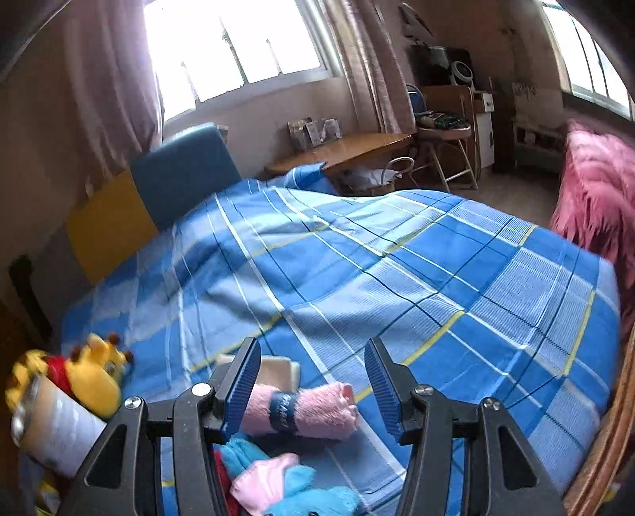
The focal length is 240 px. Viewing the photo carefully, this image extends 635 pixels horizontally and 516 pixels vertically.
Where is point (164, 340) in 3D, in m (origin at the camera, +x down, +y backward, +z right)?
(0.115, -0.376, -0.270)

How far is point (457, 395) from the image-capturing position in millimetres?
180

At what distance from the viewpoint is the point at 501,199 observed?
1219 mm

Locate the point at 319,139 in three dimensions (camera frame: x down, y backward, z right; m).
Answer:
(-0.731, -1.141, 0.039)

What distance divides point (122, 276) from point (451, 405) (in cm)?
88.2

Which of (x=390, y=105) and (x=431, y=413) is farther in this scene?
(x=390, y=105)

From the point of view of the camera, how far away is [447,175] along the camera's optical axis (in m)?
1.492

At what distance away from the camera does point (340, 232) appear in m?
0.452

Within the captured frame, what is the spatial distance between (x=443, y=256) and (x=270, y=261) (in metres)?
0.285

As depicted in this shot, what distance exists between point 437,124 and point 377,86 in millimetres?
410

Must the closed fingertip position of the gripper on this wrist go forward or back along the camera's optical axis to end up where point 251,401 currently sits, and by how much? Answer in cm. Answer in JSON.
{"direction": "forward", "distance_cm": 7.6}

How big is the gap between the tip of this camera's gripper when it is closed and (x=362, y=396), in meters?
0.130

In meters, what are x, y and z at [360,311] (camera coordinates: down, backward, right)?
(0.042, -0.295, 0.060)

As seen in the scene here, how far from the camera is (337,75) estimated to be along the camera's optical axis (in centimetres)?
110.9

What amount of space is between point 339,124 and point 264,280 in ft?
4.077

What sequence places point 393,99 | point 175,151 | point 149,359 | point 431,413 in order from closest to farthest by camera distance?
point 431,413
point 149,359
point 175,151
point 393,99

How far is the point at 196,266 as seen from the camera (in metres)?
0.485

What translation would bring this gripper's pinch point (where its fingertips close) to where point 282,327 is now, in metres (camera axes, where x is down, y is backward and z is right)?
(0.031, -0.190, -0.040)

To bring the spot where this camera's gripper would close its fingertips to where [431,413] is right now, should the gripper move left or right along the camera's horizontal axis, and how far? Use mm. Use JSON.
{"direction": "right", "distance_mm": 37}

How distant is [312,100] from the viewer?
111.1 cm

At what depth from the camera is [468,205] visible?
401 millimetres

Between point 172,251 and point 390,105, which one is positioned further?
point 390,105

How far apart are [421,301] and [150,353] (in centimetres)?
44.9

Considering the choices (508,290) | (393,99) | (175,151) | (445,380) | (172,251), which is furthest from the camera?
(393,99)

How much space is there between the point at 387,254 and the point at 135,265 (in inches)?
30.10

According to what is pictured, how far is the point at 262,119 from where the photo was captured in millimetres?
1048

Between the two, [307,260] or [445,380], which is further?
[307,260]
